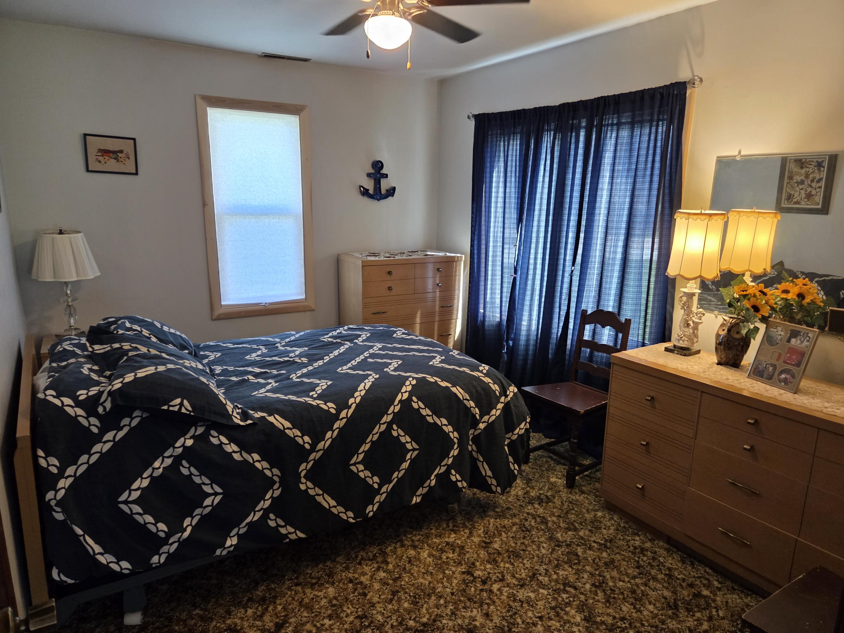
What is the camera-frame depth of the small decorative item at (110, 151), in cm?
345.2
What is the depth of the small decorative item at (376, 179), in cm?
441.6
